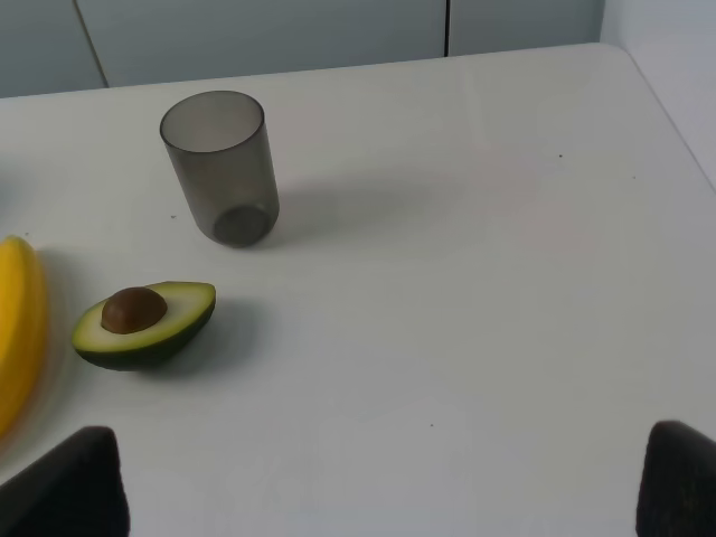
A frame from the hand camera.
- Tell me how far into the scene pixel 28,226 sits, measured from the camera. (Unit: meters)
- 0.529 m
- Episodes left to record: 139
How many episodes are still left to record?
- There are 139 episodes left to record.
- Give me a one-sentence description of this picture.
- A wrist camera looks over a white tabletop with a translucent grey cup, a halved avocado with its pit, and a yellow banana-like item at the left edge, with dark gripper fingers in the lower corners.
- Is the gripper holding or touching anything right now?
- No, the gripper isn't holding or touching any object.
- what depth is the grey translucent cup near 220,168 at
(Unit: meters)
- 0.436 m
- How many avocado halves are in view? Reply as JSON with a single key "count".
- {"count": 1}
- Camera distance of pixel 395,371, in meters?
- 0.424 m
